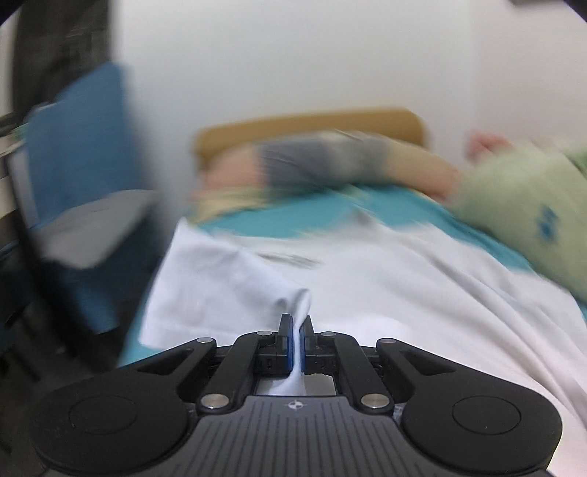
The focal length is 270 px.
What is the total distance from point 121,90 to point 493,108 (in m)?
1.453

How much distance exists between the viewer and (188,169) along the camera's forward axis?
950mm

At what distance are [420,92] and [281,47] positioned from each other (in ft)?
1.826

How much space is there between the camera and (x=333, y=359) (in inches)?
3.76

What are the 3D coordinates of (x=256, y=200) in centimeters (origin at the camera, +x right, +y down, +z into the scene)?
(-7.4, -10.1, 49.4)

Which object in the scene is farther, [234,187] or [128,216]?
[128,216]

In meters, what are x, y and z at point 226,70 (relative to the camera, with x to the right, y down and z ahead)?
(-0.252, -0.659, 0.791)

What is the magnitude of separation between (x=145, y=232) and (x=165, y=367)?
80.8cm

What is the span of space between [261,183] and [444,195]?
397 millimetres

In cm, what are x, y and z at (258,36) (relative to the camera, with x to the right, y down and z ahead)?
(-13.7, -77.9, 73.6)

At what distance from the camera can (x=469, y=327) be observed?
0.604 ft

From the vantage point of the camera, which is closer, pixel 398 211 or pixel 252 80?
pixel 398 211

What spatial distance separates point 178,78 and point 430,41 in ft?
3.277

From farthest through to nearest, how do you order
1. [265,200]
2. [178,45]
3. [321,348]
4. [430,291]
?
[178,45]
[265,200]
[430,291]
[321,348]

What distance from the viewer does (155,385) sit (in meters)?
0.061

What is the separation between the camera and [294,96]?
857mm

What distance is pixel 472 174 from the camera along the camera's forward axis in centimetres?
35.8

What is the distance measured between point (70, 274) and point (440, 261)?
2.334 ft

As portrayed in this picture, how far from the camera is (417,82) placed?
2.754ft

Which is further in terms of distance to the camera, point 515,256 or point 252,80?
point 252,80

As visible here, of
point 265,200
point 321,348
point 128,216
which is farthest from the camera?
point 128,216

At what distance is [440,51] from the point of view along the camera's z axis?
764 millimetres

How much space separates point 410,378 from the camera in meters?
0.067
